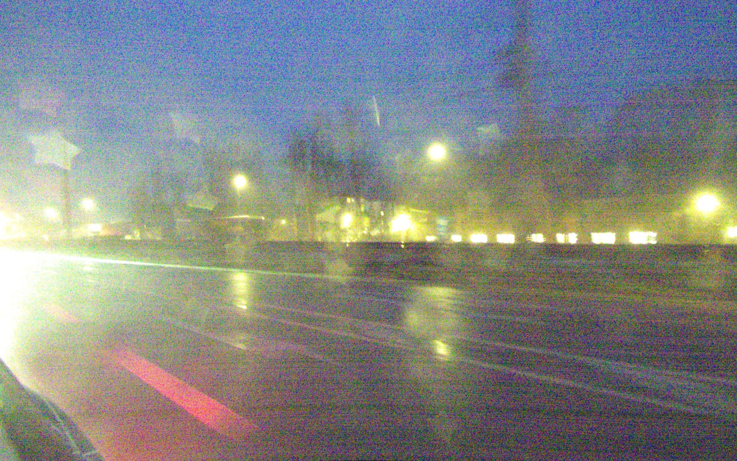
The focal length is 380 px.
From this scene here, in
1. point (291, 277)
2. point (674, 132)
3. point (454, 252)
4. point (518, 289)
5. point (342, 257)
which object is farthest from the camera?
point (674, 132)

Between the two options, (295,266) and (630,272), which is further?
(295,266)

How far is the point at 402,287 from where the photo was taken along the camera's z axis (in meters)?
11.1

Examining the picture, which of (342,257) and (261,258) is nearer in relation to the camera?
(342,257)

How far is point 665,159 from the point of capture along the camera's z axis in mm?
35553

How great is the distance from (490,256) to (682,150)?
3335cm

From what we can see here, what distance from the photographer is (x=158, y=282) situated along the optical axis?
13510 mm

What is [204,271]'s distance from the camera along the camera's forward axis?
17659 mm

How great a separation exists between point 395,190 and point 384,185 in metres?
2.10

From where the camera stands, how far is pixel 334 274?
45.5ft

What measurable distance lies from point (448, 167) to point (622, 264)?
38.8m

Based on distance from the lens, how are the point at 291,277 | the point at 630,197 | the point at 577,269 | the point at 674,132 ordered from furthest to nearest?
the point at 630,197, the point at 674,132, the point at 291,277, the point at 577,269

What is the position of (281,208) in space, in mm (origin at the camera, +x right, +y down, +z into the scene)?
(-16819, -4181, 79606)

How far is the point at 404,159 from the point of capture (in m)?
55.1

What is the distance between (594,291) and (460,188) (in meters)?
39.1

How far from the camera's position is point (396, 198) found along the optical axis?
6175cm

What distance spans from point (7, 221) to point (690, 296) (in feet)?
267

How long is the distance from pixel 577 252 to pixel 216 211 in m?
76.9

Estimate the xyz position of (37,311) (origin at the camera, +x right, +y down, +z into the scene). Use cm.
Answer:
(-686, 168, 806)

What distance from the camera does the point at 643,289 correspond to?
8.67m

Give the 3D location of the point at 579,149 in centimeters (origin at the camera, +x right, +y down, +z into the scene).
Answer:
(2107, -759, 3734)

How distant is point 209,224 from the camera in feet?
207

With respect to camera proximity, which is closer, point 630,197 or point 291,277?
point 291,277
